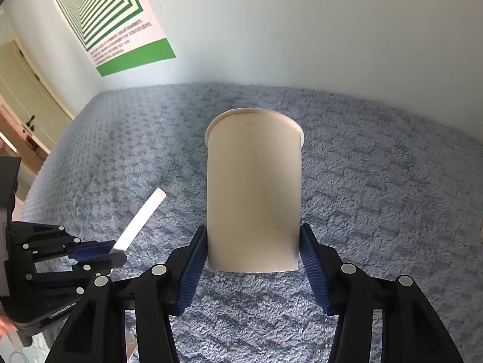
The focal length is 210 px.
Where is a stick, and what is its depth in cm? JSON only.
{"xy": [140, 219], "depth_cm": 17.6}
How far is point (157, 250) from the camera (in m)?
0.204
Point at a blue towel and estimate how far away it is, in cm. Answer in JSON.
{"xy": [385, 179], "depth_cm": 18.1}
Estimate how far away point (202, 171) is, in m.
0.247
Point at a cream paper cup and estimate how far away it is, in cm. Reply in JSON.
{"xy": [253, 189], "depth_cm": 10.4}
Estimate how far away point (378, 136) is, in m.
0.208
